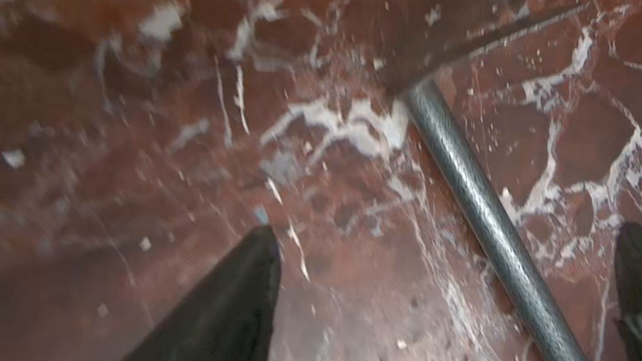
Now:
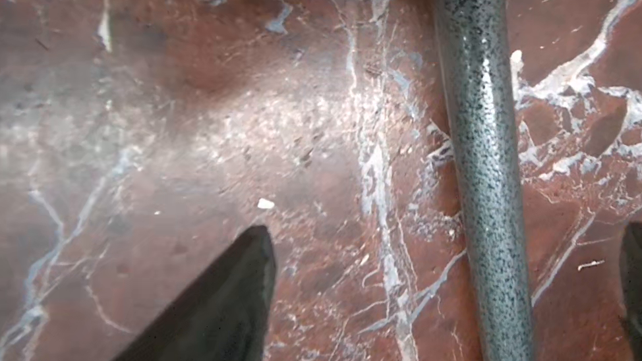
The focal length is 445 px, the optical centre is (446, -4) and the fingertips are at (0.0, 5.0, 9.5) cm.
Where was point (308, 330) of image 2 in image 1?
out of view
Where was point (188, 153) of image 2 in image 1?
[355, 323]
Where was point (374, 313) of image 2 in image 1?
out of view
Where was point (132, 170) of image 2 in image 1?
[331, 344]
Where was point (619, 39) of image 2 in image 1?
[562, 155]
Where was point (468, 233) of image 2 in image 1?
[526, 323]
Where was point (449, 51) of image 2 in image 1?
[465, 207]
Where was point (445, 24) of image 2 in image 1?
[456, 193]
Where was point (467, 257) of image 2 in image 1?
[534, 342]
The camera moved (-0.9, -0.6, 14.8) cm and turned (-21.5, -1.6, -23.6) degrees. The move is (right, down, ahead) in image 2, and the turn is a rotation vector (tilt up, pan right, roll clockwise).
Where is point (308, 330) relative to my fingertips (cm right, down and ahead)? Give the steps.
In image 1: out of view, so can't triangulate
Estimated depth: about 16.1 cm
Right of the camera: about -5.0 cm
Down from the camera: about 11.4 cm
From the fingertips = (right, down, depth) - fingertips = (-5.0, 11.4, 16.1) - (0.0, 5.0, 9.5) = (-5.0, 6.4, 6.6) cm
Would closing now pinch that exact spot? no
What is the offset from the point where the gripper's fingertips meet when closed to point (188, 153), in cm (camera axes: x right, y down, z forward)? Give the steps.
In image 1: (355, 323)
Lens distortion: small
Without the rotation = (355, 323) rotated by (21.5, 1.6, 23.6) degrees = (308, 68)
Disparity in x = 308 - 188 = 120 px
Pixels from centre = 308 - 446 = -138 px
Depth = (focal length * move right - pixels from centre * move ahead) / disparity = (445 * (-0.9) - (-138) * 14.8) / 120 = (-400.5 - (-2042.4)) / 120 = 1641.9 / 120 = 13.7 cm
Right of the camera: about -8.0 cm
Down from the camera: about 4.5 cm
From the fingertips = (right, down, depth) - fingertips = (-8.0, 4.5, 13.7) - (0.0, 5.0, 9.5) = (-8.0, -0.5, 4.2) cm
Would closing now pinch that exact spot? no
